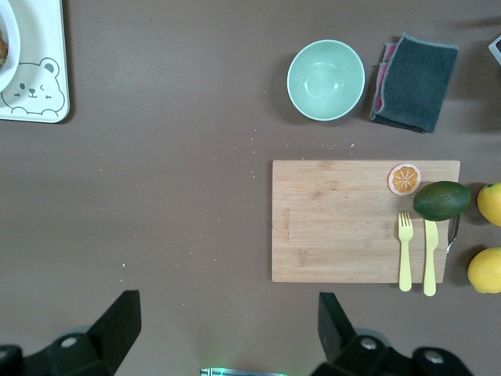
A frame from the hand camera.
The remaining forward travel before the fingers are even with the cutting board at (344, 223) is 39 cm.
Relative to the end effector, the cutting board at (344, 223) falls on the right.
